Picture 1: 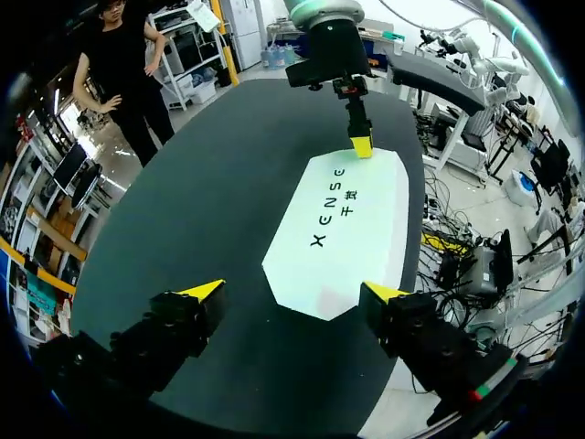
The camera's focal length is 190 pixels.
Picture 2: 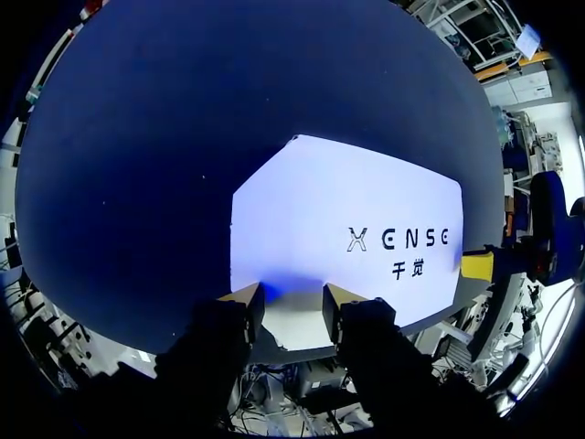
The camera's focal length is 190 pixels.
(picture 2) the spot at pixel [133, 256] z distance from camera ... 12.0 centimeters
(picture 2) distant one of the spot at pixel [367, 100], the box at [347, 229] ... The spot at pixel [367, 100]
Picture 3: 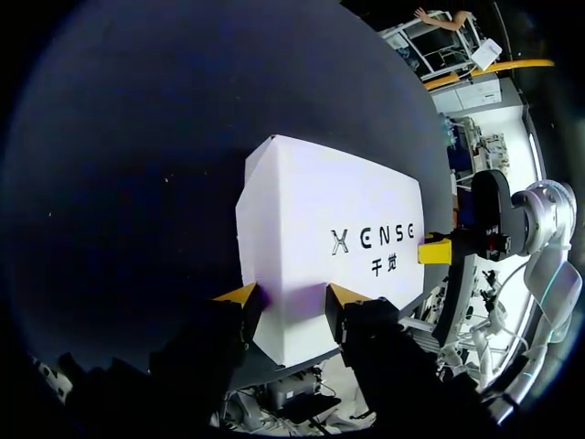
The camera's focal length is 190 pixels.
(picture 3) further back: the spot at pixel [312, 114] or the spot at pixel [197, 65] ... The spot at pixel [312, 114]
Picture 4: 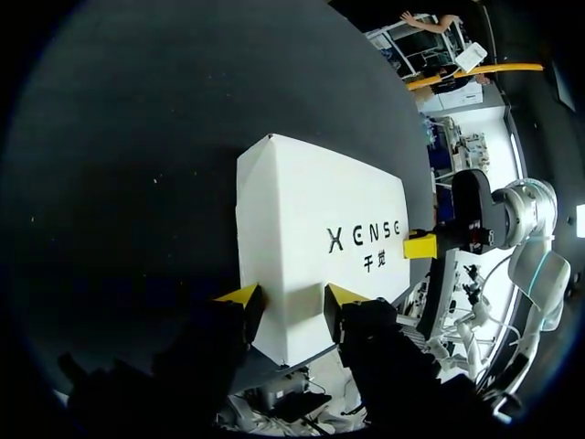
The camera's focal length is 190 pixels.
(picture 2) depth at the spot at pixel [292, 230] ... 11.6 centimeters
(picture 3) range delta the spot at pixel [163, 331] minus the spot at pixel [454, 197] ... -276.4 centimeters
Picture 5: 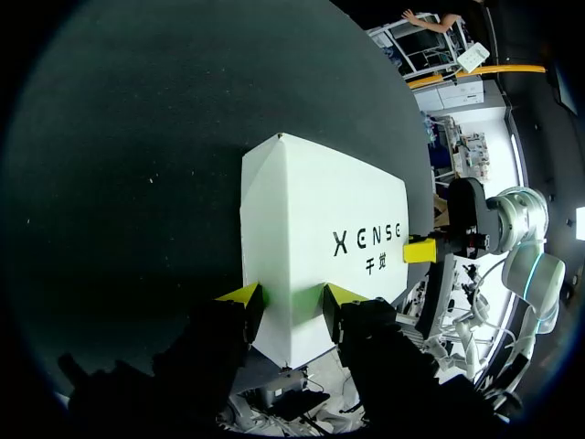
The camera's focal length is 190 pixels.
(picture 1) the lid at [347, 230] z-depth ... 19.6 centimeters
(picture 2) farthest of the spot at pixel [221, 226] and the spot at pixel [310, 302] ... The spot at pixel [221, 226]
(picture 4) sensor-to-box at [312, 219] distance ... 11.3 centimeters
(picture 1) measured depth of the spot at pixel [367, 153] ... 23.4 centimeters
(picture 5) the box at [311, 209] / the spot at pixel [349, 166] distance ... 5.1 centimeters
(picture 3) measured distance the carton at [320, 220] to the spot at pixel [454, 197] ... 422.0 centimeters
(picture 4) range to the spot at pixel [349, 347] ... 6.7 centimeters
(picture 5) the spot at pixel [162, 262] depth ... 9.1 centimeters
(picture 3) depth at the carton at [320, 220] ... 11.3 centimeters
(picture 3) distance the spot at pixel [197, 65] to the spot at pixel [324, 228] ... 16.3 centimeters
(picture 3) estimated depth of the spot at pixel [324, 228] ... 11.4 centimeters
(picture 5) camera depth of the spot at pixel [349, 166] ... 13.1 centimeters
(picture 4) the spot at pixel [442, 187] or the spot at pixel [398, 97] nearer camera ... The spot at pixel [398, 97]
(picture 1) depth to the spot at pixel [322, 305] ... 16.2 centimeters
